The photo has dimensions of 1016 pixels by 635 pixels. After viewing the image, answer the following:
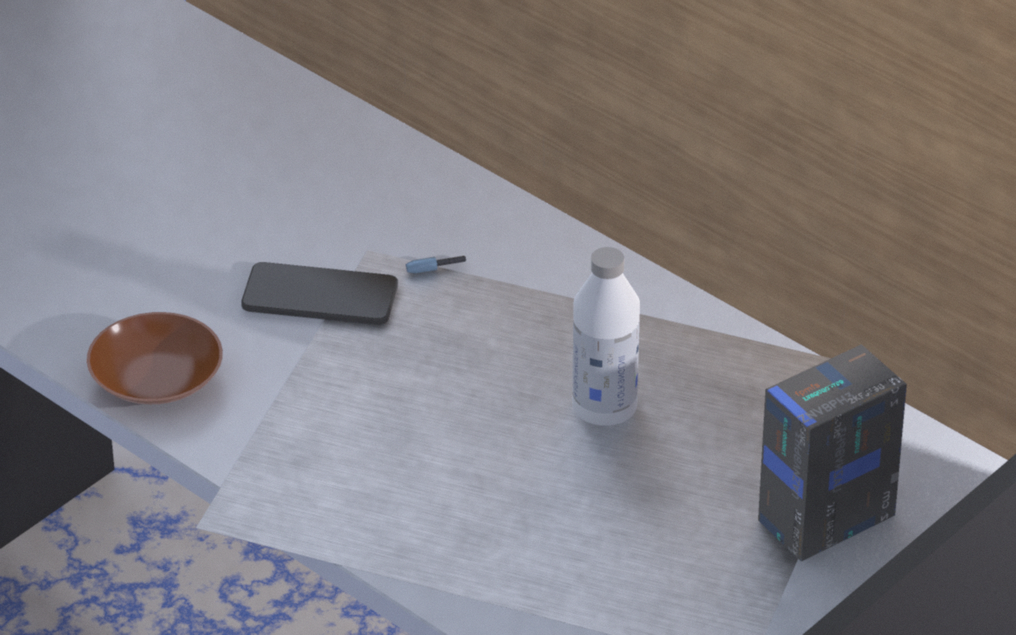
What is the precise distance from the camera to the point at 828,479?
3310 millimetres

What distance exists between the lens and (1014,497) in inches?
120.58

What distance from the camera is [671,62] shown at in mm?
3827

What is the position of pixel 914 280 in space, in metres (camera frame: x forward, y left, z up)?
(3.737, -0.402, 0.037)

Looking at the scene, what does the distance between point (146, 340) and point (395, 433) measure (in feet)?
0.879

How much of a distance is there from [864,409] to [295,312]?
614 mm

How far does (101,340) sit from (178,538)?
1.030 metres

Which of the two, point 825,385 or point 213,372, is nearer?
point 825,385

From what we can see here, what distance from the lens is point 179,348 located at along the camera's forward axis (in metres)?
3.570

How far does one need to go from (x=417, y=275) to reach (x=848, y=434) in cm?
55.3

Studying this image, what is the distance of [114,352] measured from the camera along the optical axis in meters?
3.559

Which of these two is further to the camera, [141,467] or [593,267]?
[141,467]

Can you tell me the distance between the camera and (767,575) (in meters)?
3.345

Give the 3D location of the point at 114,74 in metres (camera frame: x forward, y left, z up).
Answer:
(3.911, 0.408, 0.252)

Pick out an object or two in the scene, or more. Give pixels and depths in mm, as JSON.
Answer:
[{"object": "plug", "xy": [431, 263], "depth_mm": 3658}, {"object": "phone", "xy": [320, 293], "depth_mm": 3629}]

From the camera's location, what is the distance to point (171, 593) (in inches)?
176.45

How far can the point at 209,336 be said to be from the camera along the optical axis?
355.6cm
